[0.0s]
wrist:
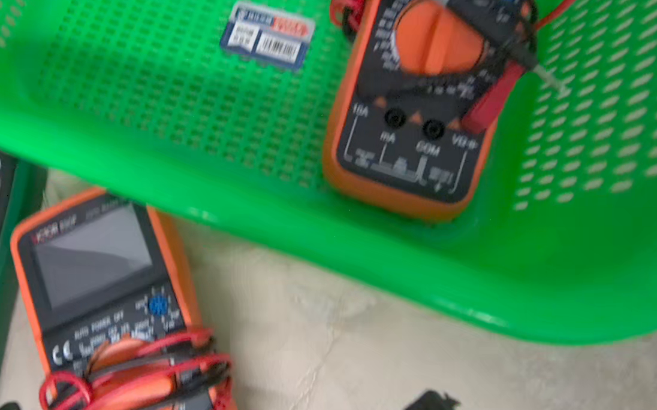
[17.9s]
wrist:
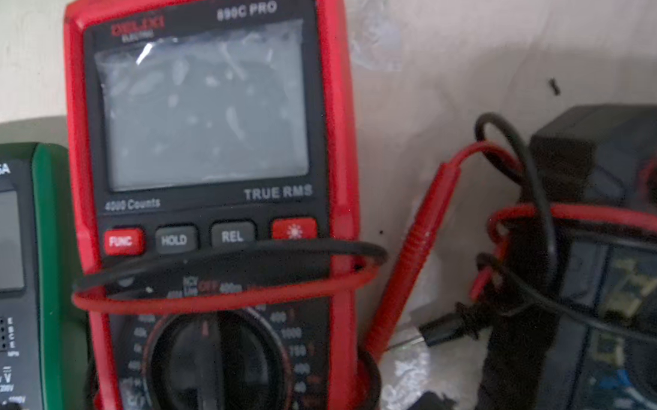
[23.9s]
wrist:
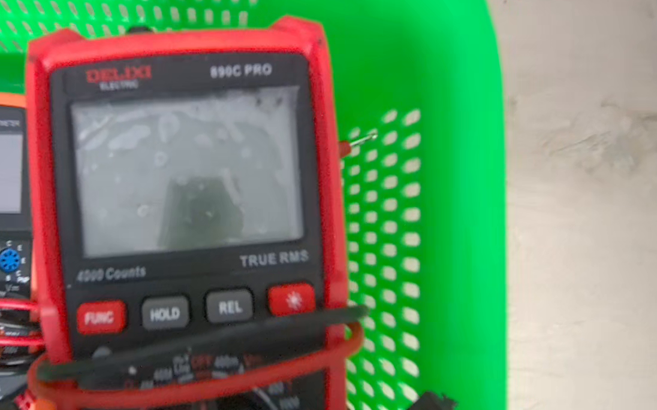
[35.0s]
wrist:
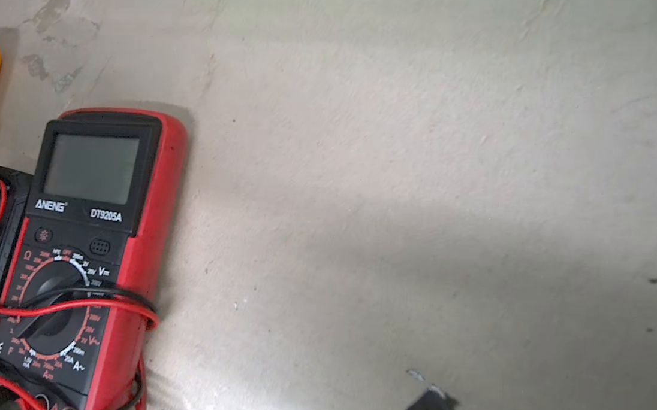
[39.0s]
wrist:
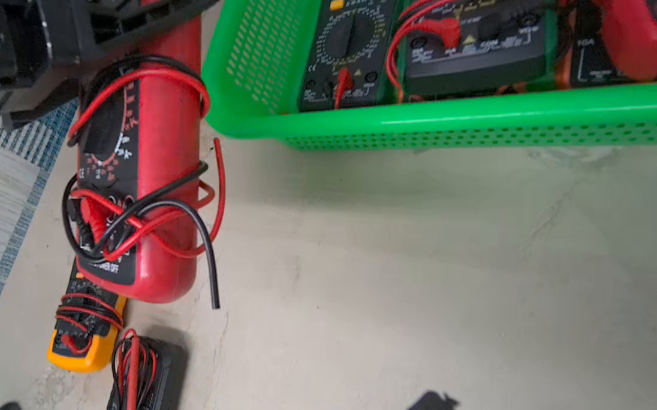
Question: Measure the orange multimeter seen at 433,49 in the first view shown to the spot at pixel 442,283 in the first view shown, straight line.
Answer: Roughly 120 millimetres

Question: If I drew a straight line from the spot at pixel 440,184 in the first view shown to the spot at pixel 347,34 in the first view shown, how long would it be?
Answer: Roughly 104 millimetres

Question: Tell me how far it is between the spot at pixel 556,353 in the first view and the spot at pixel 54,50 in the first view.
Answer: Roughly 339 millimetres

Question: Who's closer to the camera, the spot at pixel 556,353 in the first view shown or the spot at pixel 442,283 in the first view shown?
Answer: The spot at pixel 442,283 in the first view shown

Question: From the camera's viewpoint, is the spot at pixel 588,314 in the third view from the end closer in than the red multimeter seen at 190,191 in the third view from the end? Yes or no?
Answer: No

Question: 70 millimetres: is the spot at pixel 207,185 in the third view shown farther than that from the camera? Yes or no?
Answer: Yes

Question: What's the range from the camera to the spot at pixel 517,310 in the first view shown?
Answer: Roughly 148 millimetres

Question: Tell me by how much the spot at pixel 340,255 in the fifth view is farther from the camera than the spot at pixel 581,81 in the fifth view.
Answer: Roughly 52 millimetres

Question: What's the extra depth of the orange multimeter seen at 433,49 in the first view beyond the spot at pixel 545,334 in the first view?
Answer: Roughly 69 millimetres

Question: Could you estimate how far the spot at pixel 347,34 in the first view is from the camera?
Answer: Roughly 256 millimetres

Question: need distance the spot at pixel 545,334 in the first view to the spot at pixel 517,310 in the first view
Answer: Roughly 10 millimetres

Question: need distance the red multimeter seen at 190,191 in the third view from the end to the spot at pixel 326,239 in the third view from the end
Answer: Roughly 37 millimetres

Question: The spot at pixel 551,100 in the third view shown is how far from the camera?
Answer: Roughly 249 millimetres

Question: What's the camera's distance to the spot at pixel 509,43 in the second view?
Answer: Roughly 157 millimetres

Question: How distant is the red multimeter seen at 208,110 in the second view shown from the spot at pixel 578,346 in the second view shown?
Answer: Roughly 106 millimetres

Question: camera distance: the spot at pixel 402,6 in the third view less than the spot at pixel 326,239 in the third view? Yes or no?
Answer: No

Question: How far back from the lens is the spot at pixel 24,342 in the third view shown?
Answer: Roughly 132 millimetres

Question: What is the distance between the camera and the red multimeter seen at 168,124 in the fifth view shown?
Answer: Roughly 149 millimetres

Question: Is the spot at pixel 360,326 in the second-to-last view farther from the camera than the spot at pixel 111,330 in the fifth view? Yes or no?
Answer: No

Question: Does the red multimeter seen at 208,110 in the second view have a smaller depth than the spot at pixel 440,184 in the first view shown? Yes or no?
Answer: Yes

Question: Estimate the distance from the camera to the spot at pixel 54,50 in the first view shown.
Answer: Roughly 235 millimetres

